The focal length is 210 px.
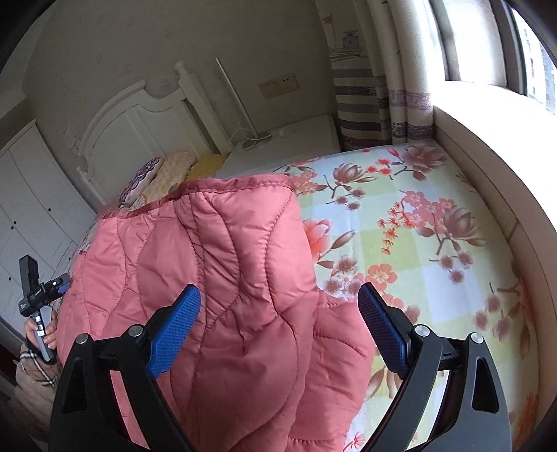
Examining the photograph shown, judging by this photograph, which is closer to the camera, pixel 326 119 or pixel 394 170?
pixel 394 170

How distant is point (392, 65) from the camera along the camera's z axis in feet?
0.743

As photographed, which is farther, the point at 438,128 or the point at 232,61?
the point at 232,61

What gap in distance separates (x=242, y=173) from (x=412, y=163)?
63.1cm

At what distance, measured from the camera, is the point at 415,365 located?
0.157ft

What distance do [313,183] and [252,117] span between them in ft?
2.761

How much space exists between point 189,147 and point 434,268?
1257 mm

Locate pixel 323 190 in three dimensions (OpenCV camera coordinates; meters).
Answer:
(0.063, -0.056, 0.301)

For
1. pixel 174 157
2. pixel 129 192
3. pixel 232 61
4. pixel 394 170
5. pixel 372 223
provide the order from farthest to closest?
pixel 174 157 > pixel 129 192 > pixel 232 61 > pixel 394 170 > pixel 372 223

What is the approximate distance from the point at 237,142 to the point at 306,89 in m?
0.460

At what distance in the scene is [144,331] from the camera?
6.4 cm

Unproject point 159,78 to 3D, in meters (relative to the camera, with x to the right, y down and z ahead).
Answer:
(-0.647, -0.818, 0.802)

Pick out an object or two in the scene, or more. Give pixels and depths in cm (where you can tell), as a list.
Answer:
- white wardrobe [27,208]
- jacket [216,278]
- striped curtain [366,97]: 53.9 cm
- window ledge [504,167]
- sheet [434,243]: 17.8 cm

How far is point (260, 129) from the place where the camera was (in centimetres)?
101.4

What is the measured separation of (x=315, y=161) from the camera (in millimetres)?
362

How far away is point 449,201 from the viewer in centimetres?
19.8

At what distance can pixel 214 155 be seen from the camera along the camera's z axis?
107.6 cm

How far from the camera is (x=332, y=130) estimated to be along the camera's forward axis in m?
0.770
